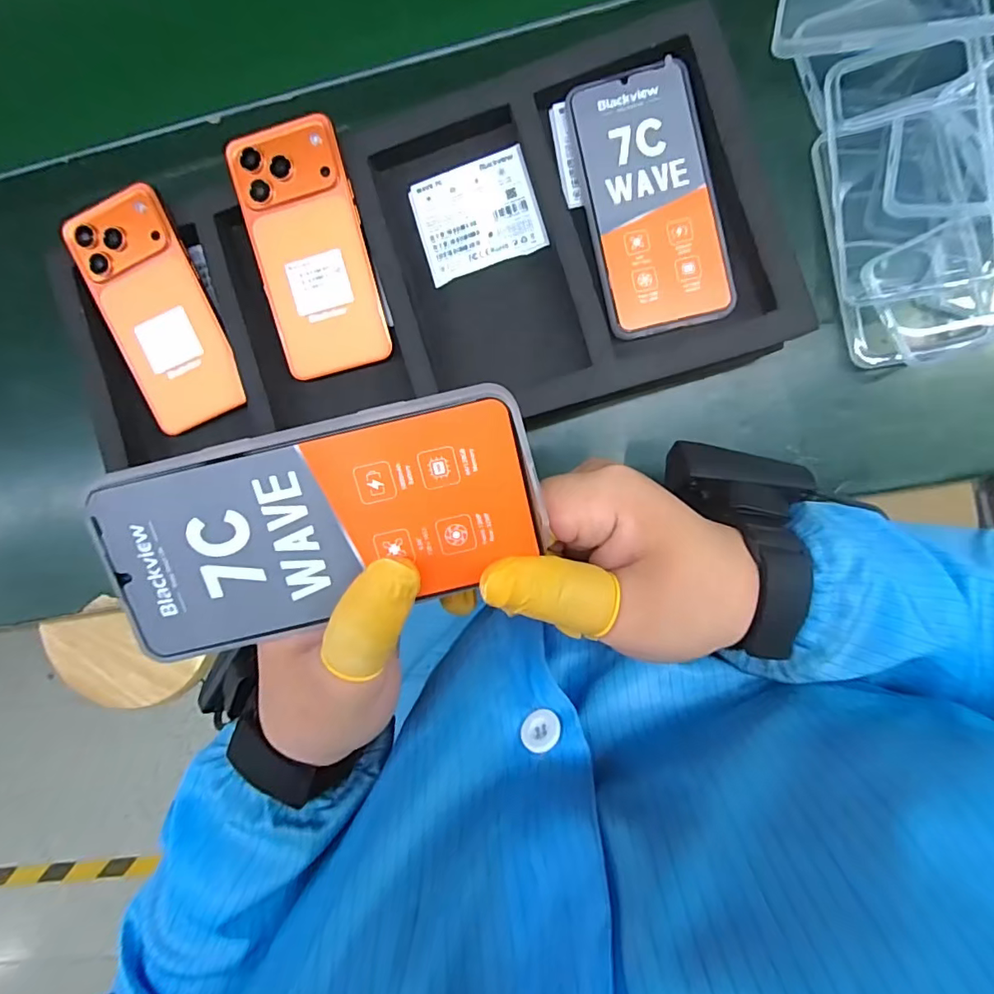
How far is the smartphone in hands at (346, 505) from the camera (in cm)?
19.9
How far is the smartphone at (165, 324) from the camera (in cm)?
36.7
